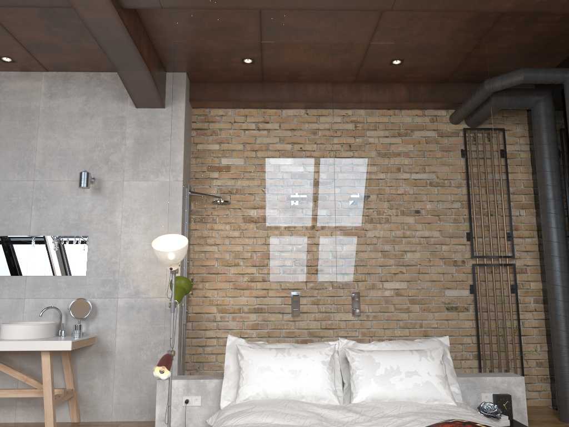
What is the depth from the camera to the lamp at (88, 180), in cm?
470.9
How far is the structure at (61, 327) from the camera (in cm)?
447.4
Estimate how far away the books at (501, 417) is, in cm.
357.4
